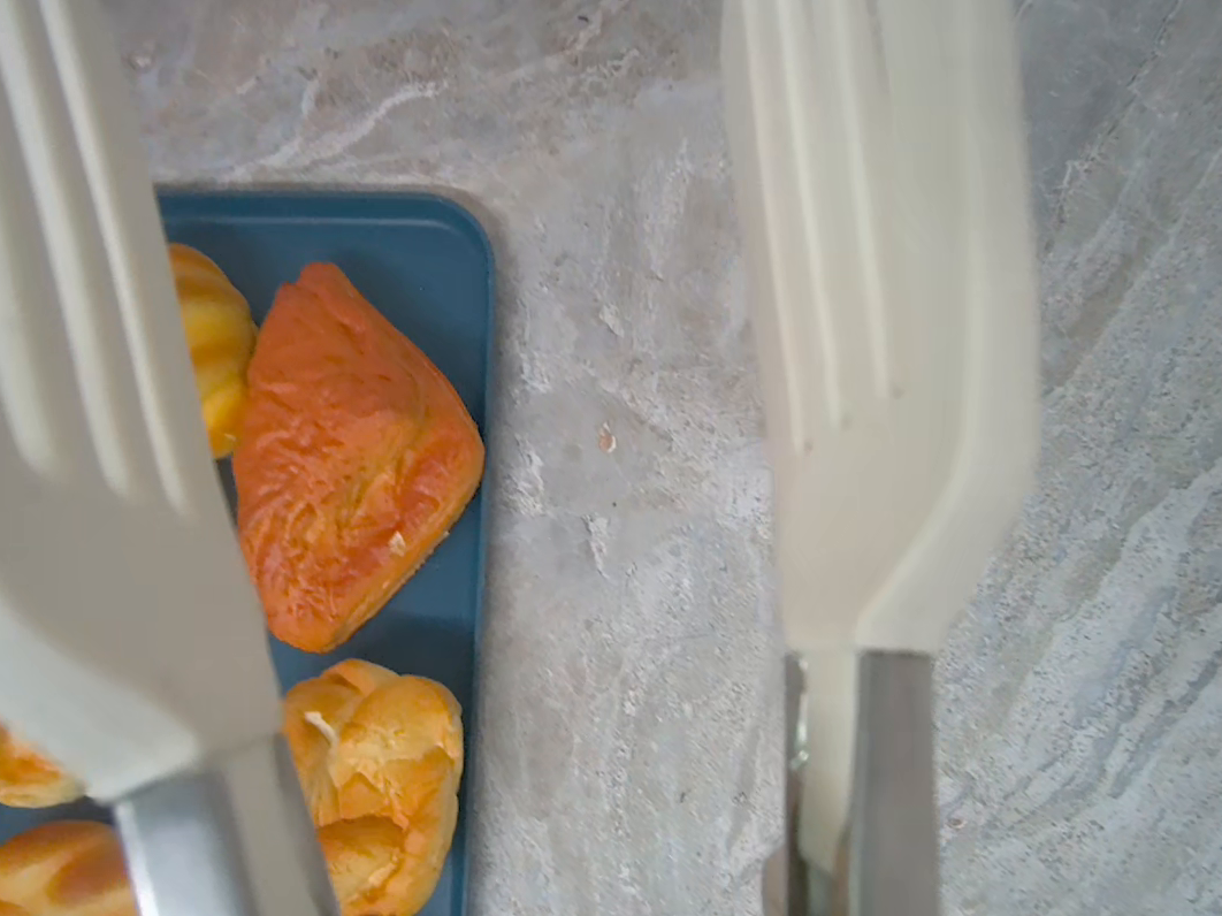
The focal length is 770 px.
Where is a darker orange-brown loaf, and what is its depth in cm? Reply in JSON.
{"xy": [356, 462], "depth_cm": 29.0}
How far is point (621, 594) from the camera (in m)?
0.324
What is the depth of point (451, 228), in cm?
34.9
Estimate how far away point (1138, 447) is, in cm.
32.6
